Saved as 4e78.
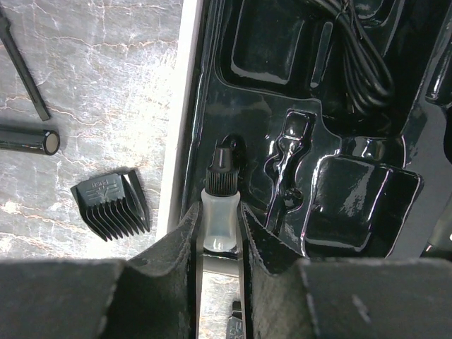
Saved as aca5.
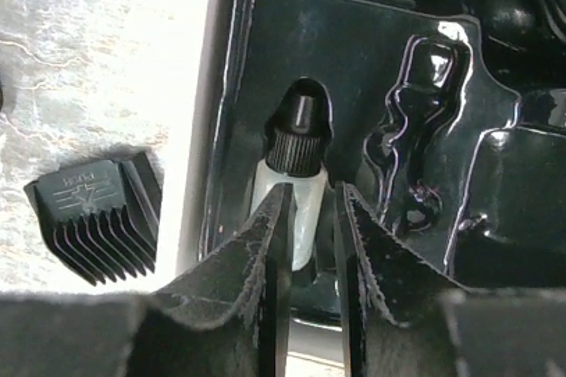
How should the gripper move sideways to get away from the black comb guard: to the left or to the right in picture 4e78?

right

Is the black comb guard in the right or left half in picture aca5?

left

